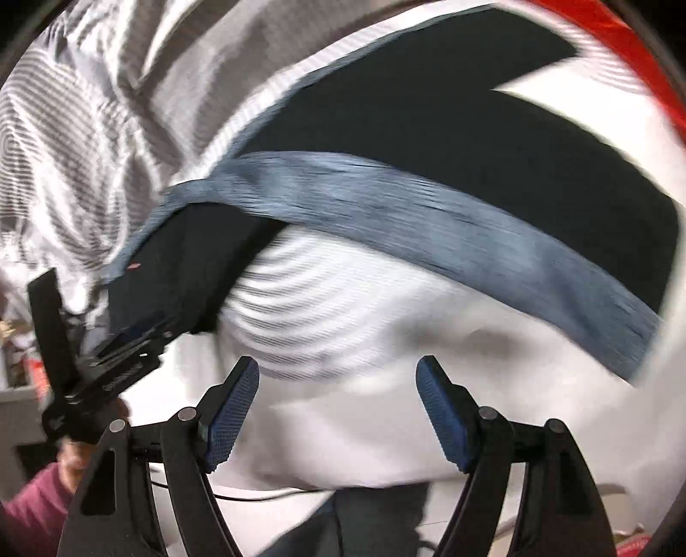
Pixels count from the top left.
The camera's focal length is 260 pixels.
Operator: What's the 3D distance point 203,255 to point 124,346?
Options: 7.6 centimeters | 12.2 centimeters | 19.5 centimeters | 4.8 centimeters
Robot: 12.2 centimeters
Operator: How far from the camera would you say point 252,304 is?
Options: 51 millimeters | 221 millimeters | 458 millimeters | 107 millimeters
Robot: 221 millimeters
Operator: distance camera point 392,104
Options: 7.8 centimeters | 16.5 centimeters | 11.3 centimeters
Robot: 16.5 centimeters
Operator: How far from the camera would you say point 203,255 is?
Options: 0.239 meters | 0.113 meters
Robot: 0.239 meters
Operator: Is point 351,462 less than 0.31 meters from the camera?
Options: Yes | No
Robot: Yes
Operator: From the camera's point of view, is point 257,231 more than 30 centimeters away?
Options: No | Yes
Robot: No
